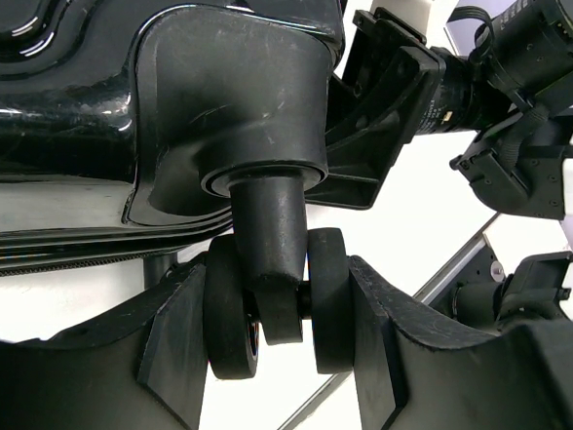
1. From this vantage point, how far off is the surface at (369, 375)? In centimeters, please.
Around 10.3 centimeters.
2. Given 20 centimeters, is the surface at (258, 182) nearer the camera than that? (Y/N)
Y
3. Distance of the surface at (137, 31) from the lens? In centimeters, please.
The depth is 11.7 centimeters.
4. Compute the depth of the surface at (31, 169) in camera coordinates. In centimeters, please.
11.7 centimeters.
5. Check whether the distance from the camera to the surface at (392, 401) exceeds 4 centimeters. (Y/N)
Y
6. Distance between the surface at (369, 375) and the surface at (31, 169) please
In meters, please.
About 0.116 meters apart.
